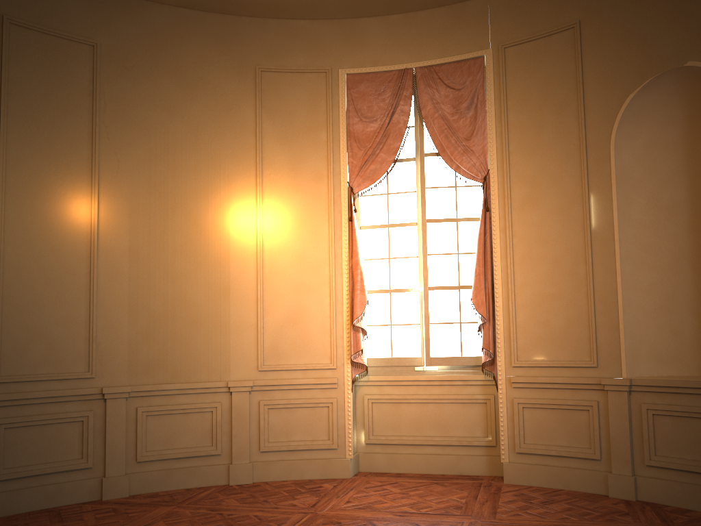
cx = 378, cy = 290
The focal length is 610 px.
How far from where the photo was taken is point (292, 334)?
5.51 meters

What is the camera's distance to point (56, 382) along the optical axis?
15.6 ft

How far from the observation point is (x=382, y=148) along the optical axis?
5583mm

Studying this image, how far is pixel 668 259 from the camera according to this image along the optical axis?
188 inches

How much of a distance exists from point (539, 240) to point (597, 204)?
0.54 metres

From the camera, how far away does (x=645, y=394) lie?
449 centimetres

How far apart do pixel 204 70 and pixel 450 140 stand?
7.65ft

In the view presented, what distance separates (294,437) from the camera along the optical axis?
5434 mm

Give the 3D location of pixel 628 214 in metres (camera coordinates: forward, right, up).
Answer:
(4.77, 1.96, 0.60)

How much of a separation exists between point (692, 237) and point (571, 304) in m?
1.04

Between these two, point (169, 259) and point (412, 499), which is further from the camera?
point (169, 259)

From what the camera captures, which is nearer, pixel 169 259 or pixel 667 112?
pixel 667 112

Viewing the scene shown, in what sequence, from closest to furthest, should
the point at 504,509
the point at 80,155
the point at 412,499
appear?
the point at 504,509 → the point at 412,499 → the point at 80,155

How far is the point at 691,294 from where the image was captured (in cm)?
469

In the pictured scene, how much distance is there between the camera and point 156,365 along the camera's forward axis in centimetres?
516

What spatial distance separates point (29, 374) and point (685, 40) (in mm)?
5453

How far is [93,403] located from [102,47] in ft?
9.80

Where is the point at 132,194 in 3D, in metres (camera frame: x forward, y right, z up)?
(5.18, -2.10, 0.82)

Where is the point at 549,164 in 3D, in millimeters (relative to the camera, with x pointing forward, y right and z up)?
(5061, 1424, 1058)

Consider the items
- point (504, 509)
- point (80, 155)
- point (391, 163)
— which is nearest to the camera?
point (504, 509)

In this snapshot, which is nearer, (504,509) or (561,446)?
(504,509)

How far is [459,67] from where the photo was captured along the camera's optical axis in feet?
18.1

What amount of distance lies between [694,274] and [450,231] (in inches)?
79.8
